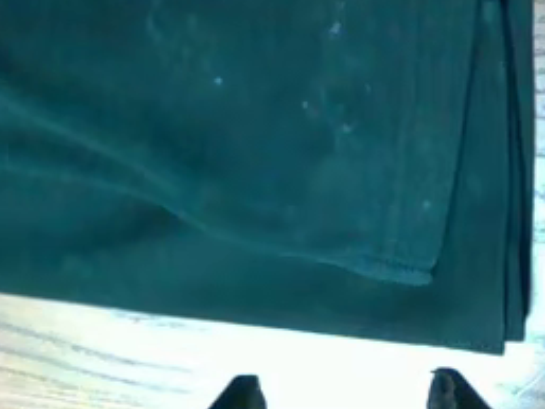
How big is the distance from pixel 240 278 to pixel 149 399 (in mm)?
91

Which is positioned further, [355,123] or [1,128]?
[1,128]

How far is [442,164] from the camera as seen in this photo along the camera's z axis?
198mm

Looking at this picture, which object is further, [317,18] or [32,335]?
[32,335]

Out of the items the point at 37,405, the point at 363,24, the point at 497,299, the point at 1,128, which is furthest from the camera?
the point at 37,405

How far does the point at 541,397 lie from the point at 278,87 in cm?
14.1

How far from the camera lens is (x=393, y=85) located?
0.19 m

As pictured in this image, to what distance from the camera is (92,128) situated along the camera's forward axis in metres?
0.23

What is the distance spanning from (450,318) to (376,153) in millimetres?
63

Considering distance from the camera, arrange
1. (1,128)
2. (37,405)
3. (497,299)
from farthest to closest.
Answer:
1. (37,405)
2. (1,128)
3. (497,299)

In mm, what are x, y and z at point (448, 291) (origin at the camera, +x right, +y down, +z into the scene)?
(57, 28, 219)

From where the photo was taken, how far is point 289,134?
0.684 feet

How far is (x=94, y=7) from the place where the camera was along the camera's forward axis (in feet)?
0.70

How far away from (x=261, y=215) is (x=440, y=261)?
58mm

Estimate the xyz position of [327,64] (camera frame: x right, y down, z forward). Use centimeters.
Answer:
(1.6, -4.0, 19.5)

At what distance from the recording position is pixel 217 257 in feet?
0.81

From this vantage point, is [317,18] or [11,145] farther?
[11,145]

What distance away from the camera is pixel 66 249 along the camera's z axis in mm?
268

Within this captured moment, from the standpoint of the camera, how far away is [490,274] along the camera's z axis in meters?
0.21

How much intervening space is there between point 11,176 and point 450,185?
161 mm

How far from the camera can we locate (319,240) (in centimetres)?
22.1

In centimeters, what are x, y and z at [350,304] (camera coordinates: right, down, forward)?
(2.7, 3.4, 23.6)

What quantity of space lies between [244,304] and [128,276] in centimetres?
4.5
